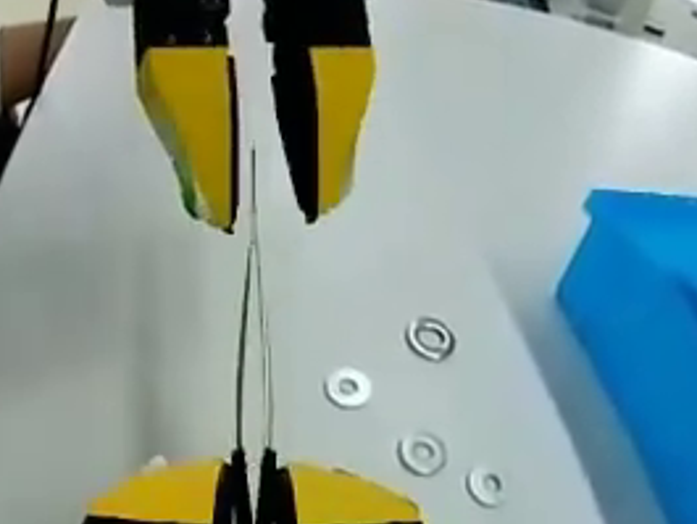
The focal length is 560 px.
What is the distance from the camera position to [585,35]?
69.7 centimetres

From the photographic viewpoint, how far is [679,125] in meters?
0.503

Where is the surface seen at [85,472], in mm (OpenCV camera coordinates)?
(-73, 62, 139)

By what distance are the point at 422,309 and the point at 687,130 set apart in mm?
453

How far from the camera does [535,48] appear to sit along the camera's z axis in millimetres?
566

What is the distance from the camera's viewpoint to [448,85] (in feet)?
1.349

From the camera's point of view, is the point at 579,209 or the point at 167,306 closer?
the point at 167,306

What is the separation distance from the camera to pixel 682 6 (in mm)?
2608

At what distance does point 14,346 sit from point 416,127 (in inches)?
10.46

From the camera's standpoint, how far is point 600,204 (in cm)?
21.6

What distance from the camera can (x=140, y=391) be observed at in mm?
164

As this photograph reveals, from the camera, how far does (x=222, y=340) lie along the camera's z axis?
0.616ft

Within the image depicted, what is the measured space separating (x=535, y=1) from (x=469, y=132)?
1978mm

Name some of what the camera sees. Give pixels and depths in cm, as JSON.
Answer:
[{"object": "tweezers", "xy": [256, 335], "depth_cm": 19.4}]

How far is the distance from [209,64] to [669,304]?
6.75 inches

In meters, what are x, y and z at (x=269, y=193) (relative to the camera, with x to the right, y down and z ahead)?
(-0.037, -0.032, 0.257)

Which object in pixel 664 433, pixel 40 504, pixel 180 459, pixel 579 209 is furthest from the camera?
pixel 579 209

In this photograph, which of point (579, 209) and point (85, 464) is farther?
point (579, 209)
